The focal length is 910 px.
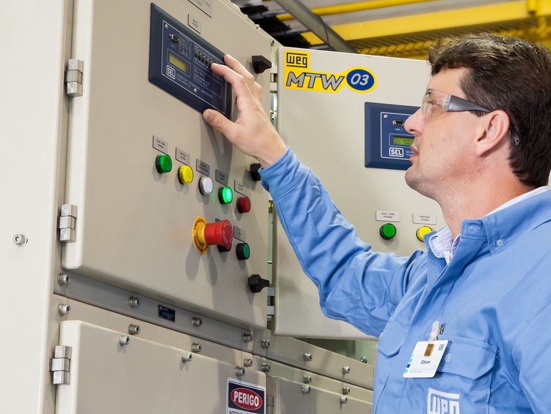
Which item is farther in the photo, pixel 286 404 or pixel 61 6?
pixel 286 404

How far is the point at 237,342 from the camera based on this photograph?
2432 mm

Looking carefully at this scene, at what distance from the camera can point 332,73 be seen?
9.25 feet

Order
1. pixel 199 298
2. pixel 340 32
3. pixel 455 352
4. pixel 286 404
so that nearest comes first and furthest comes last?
pixel 455 352
pixel 199 298
pixel 286 404
pixel 340 32

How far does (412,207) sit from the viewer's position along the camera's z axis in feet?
9.31

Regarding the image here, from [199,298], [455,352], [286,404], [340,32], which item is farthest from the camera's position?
[340,32]

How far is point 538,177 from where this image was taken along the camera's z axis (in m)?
1.95

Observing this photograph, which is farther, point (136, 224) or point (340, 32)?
point (340, 32)

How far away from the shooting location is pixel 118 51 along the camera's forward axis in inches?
77.1

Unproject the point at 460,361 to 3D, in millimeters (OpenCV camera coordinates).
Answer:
(339, 282, 1664)

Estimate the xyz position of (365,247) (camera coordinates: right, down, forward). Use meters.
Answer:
(0.24, 0.11, 2.40)

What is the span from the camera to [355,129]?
282 centimetres

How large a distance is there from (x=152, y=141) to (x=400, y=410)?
31.6 inches

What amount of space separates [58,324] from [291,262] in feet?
3.28

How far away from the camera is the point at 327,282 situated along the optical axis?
239 cm

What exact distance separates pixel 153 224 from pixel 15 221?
0.34 metres

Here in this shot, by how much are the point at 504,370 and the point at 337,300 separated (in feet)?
2.62

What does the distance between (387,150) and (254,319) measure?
2.42ft

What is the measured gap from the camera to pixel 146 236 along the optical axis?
6.52 ft

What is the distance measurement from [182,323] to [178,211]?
11.0 inches

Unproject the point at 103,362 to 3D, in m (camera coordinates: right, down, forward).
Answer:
(-0.34, 0.31, 1.82)

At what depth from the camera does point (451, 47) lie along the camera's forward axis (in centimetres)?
209
